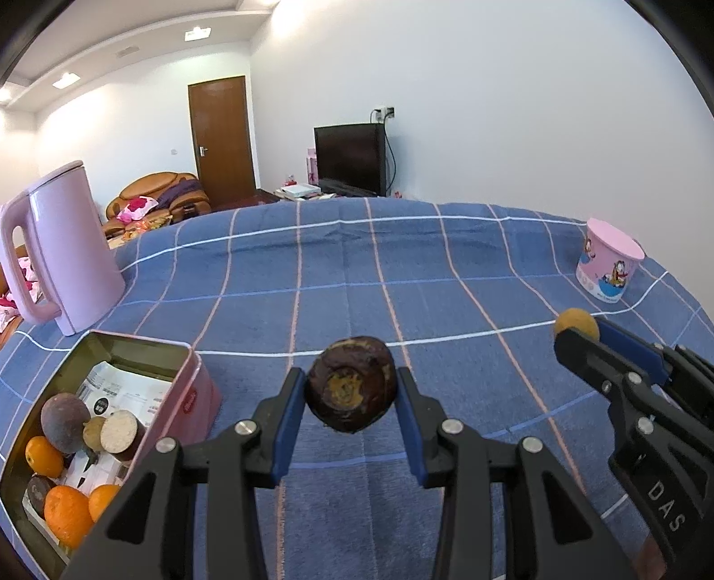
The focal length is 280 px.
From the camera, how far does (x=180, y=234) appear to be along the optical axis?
323 millimetres

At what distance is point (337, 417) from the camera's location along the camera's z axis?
0.101 m

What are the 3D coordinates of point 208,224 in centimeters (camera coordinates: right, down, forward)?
(-20.1, -9.2, 32.8)

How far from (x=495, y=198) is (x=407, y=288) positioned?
1067 mm

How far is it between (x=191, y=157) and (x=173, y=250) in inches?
155.33

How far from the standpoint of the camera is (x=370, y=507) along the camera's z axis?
4.31 inches

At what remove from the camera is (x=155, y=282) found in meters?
0.304

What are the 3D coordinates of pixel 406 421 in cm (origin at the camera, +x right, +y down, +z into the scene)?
(1.7, 4.5, 8.7)

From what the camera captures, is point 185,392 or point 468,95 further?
point 468,95

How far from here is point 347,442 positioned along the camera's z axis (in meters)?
0.144

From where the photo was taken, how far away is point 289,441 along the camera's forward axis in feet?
0.254

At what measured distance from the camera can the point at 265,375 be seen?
188 mm

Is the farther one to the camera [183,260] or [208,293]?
[183,260]

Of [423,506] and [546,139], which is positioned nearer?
[423,506]

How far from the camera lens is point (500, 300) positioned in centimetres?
26.1

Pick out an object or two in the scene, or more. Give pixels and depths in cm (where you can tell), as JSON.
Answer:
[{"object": "blue checked cloth", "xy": [357, 286], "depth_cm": 28.5}, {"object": "dark brown wrinkled fruit", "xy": [351, 390], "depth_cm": 10.2}, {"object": "pink kettle", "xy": [69, 250]}, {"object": "pink cartoon cup", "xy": [608, 264]}, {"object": "open pink tin", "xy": [195, 394], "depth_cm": 13.7}]

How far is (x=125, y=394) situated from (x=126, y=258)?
27.8 centimetres

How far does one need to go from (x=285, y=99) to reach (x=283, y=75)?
0.307m
